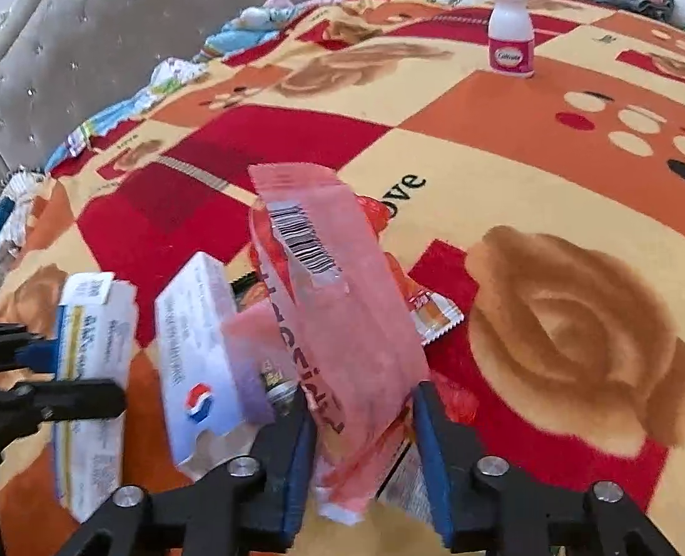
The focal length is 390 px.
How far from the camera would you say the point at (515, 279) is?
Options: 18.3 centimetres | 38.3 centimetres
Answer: 18.3 centimetres
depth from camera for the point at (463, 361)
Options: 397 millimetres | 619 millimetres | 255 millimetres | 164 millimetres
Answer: 164 millimetres
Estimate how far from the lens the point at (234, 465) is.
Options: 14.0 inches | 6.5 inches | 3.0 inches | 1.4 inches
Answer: 3.0 inches
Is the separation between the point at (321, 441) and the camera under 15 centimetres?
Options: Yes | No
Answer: Yes
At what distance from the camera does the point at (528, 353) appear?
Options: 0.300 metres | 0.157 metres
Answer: 0.157 metres
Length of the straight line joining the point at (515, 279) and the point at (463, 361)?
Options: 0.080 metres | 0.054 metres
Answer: 0.054 metres
